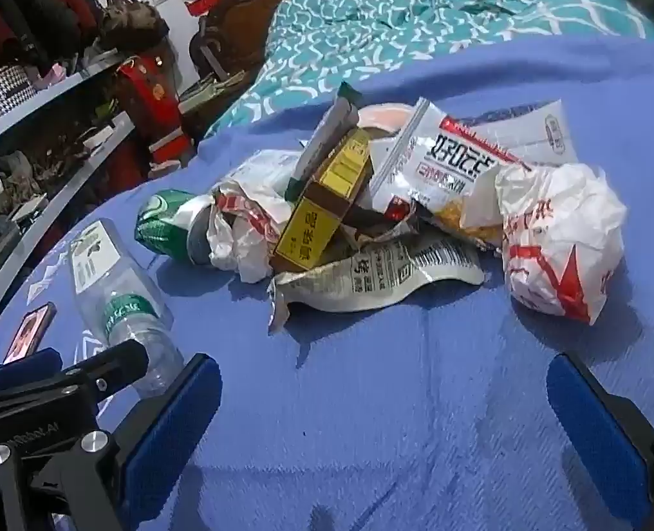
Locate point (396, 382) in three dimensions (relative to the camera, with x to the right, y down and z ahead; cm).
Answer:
(3.1, 5.4, 17.5)

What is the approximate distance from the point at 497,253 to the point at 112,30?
209.2 centimetres

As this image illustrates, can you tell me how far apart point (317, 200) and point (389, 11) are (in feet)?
4.280

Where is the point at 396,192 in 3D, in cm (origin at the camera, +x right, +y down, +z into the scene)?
(3.7, -4.0, 21.0)

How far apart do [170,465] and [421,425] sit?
0.352ft

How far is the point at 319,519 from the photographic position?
5.51 inches

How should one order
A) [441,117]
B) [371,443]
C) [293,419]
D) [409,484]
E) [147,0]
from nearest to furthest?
[409,484]
[371,443]
[293,419]
[441,117]
[147,0]

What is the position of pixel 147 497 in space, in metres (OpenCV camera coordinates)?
(-0.040, 0.049, 0.069)

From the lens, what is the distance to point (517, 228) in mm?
158

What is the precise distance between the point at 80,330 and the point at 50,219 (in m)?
1.040

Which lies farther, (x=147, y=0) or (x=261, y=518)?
(x=147, y=0)

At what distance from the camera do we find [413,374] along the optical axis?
0.174 m

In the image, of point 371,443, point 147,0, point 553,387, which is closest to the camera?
point 553,387

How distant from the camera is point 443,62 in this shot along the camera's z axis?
0.446 m

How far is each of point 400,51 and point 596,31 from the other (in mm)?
431

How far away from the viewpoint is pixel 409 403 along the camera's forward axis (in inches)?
6.47

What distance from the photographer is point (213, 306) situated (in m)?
0.278

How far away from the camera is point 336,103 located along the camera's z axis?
0.259 m

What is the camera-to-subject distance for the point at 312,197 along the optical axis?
0.640ft

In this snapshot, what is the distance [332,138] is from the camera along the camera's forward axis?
0.267 metres

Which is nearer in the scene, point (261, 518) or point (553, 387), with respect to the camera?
point (553, 387)

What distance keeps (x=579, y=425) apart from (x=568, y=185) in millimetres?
111

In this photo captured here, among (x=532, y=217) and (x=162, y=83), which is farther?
(x=162, y=83)
